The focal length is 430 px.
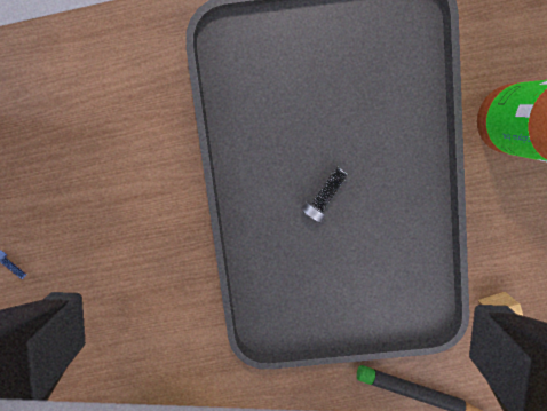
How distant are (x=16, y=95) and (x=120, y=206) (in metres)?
0.114

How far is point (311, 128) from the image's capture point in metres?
0.325

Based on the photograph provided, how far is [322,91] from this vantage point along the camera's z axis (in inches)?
12.55

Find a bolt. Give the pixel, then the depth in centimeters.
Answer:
(324, 196), 32.2 centimeters

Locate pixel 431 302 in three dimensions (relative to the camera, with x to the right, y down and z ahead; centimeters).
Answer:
(12.7, 7.8, 35.6)

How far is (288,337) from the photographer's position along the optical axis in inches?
14.30

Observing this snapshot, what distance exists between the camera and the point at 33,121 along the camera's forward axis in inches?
12.90

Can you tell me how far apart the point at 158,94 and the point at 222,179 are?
8.0cm

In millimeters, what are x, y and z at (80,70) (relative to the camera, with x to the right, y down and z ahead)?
(-145, -101, 319)

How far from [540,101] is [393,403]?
26.7 centimetres

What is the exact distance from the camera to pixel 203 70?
31.6 cm

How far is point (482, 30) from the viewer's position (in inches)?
12.28

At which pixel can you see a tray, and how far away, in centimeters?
(310, 118), 32.3 centimeters

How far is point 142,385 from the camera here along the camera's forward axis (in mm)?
377

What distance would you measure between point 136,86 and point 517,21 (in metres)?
0.282

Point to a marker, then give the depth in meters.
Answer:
(418, 392), 0.364 meters

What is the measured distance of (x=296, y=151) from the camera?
32.9 centimetres
